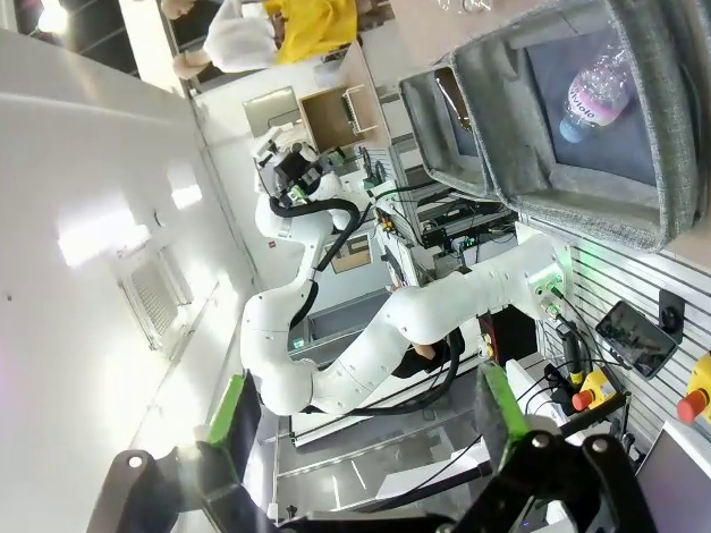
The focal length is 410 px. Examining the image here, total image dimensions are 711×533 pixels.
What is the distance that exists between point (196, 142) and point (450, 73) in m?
5.102

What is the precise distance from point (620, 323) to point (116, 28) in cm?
620.4

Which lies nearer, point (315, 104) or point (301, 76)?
point (315, 104)

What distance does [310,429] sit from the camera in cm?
358.2

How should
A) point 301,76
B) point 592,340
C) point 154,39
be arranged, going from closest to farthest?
1. point 592,340
2. point 154,39
3. point 301,76

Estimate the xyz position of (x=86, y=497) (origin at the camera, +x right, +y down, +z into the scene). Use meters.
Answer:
(-1.240, 1.056, 1.371)

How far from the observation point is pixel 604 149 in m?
0.381

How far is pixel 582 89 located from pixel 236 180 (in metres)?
5.613

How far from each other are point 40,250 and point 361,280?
4721 mm

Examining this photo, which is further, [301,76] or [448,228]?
[301,76]

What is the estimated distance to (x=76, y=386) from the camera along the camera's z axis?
1.633 meters

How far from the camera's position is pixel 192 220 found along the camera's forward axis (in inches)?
158.60

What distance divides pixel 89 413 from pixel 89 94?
2340mm

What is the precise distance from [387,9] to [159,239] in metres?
2.473

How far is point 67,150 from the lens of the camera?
2.091m

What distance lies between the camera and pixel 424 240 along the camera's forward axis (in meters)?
2.241

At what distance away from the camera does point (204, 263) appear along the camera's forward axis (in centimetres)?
398.8

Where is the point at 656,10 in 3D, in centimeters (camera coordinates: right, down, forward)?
(22.0, -18.9, 19.6)

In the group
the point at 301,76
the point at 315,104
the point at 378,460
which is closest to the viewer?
the point at 315,104

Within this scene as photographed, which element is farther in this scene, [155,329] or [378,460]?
[378,460]

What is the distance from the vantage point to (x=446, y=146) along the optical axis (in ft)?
2.771

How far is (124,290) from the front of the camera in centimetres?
237.2

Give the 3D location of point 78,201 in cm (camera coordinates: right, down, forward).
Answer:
(-173.1, -41.4, 212.9)
